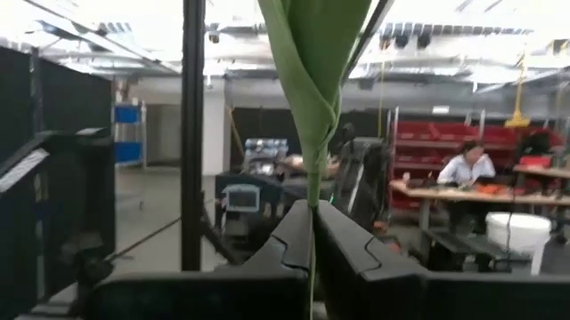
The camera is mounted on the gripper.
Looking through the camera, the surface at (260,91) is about 475 centimeters away.
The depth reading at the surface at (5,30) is 350 centimeters.
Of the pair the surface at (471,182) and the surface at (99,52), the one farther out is the surface at (99,52).
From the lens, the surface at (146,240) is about 334 centimeters away.
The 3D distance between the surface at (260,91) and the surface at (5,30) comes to 328 centimeters.
